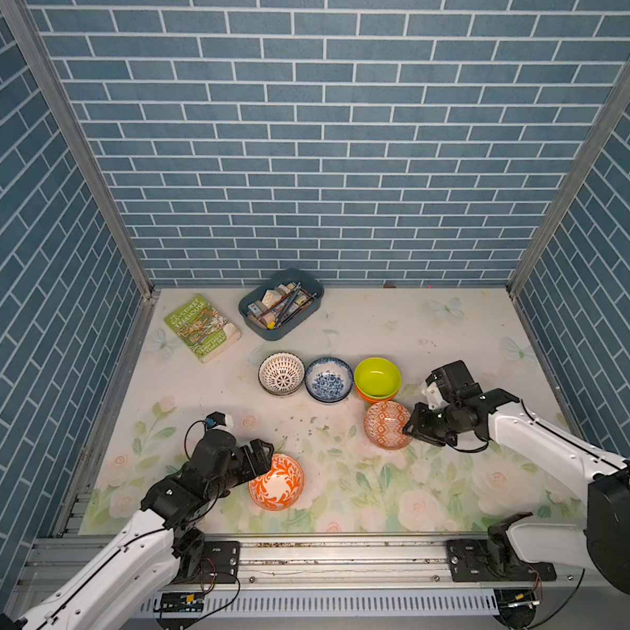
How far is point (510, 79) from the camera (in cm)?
81.1
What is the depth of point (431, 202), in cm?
104.1
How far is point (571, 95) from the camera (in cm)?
83.5
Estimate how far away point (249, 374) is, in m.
1.04
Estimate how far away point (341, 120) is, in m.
0.87
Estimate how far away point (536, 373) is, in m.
1.04
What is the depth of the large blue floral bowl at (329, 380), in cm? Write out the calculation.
Opposite edges: (329, 356), (329, 403)
Real size: about 11.6 cm
Size in the image = 403 - 356 = 47 px
Focal length: about 390 px
Distance from the camera = focal length * real size / size in the image = 390 * 11.6 / 47 = 96.3 cm
